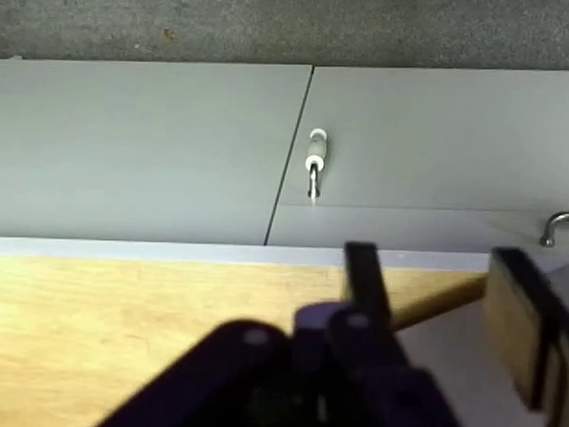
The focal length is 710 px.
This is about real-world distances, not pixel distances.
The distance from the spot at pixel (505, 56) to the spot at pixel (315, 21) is 0.33 meters.
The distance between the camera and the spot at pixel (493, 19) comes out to 1.20 meters.
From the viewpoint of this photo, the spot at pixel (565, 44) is 1.21 meters away.
